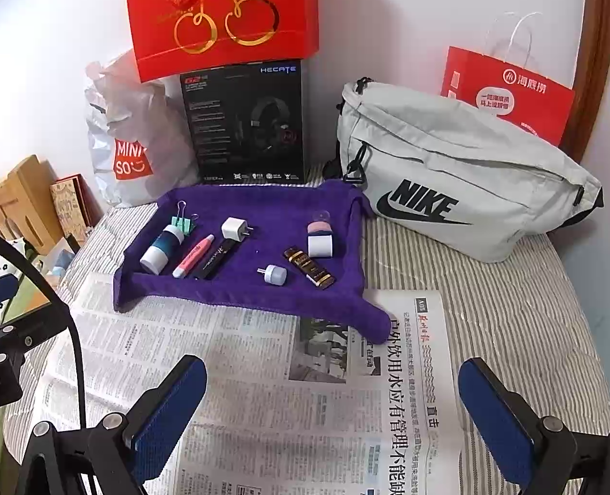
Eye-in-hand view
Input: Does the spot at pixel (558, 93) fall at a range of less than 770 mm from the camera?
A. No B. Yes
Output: B
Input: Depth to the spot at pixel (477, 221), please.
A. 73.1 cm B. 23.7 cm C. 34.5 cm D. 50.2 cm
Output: C
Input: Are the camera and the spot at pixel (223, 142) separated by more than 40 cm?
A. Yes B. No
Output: A
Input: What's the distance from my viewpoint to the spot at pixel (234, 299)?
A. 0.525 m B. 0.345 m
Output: B
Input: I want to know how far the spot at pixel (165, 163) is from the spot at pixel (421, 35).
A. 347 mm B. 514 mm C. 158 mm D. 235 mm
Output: B
